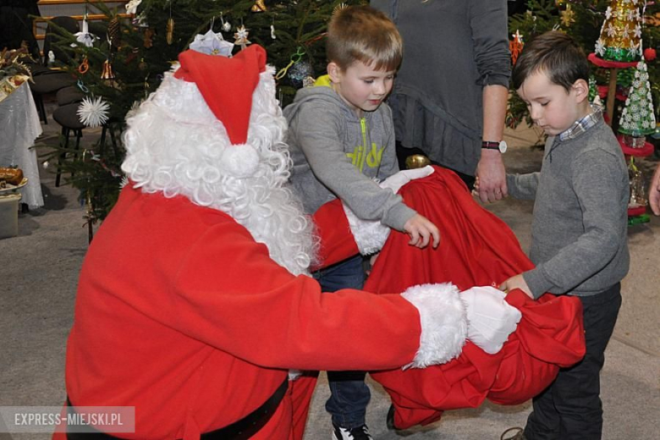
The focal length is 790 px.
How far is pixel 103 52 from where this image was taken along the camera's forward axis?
4.06m

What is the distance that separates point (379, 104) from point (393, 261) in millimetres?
516

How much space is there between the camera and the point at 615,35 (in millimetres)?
4805

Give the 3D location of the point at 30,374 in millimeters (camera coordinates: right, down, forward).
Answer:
(-1360, 700, 3582)

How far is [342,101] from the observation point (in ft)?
8.32

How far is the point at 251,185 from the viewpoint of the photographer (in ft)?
6.00

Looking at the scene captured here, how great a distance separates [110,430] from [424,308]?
0.78 m

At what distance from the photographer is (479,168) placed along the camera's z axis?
270 cm

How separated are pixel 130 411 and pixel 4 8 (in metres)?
6.64

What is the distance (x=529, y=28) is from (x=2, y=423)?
4.69 metres

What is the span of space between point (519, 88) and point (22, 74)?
4393mm

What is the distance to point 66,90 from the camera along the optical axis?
6.41 metres

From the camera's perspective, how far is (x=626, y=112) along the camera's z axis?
4875mm

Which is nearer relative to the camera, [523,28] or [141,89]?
[141,89]

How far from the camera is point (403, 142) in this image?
2.83 meters

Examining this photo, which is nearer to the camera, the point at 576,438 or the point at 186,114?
the point at 186,114

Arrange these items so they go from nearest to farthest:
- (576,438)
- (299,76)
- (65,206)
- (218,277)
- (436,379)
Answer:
(218,277), (436,379), (576,438), (299,76), (65,206)

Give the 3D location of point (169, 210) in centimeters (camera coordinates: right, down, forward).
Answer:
(-36, -2, 176)

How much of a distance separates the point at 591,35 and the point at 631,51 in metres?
0.98

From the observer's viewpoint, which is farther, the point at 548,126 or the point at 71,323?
the point at 71,323

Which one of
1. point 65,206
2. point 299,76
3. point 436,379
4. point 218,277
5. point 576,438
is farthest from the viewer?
point 65,206

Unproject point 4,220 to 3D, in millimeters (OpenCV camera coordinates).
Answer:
(-2143, 3, 5203)

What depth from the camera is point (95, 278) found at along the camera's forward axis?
1.79 metres
